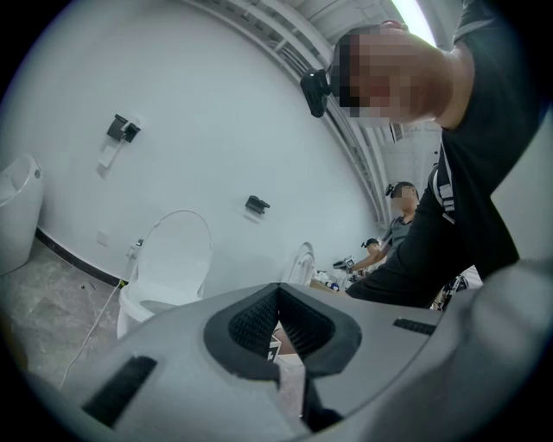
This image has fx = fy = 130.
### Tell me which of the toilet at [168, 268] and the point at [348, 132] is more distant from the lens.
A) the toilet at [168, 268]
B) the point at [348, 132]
B

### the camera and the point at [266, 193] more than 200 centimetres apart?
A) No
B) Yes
A

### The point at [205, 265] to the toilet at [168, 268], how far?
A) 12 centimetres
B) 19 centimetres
B

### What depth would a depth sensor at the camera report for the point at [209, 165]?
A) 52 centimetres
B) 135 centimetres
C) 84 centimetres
C

